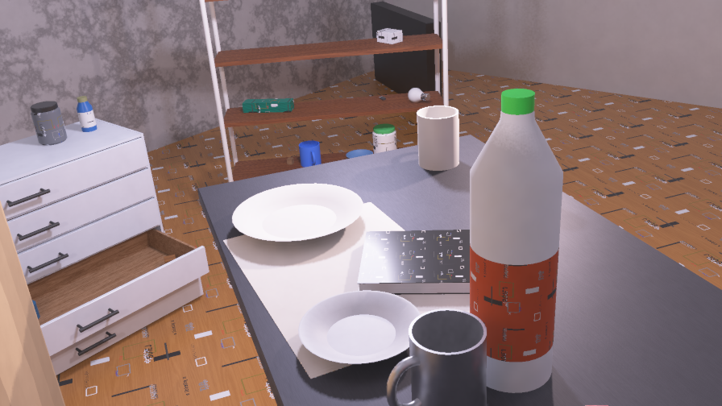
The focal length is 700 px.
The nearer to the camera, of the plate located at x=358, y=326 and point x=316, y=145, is the plate located at x=358, y=326.
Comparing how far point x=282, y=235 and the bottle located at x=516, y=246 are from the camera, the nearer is the bottle located at x=516, y=246.
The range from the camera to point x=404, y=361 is 66.3 cm.
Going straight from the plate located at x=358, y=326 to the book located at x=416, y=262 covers 14.7 cm.
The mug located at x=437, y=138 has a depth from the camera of 125.8 cm.
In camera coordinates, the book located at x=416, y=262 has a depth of 95.3 cm.
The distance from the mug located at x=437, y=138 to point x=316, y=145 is 146.3 cm.
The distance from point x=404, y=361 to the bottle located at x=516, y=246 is 15.1 cm.
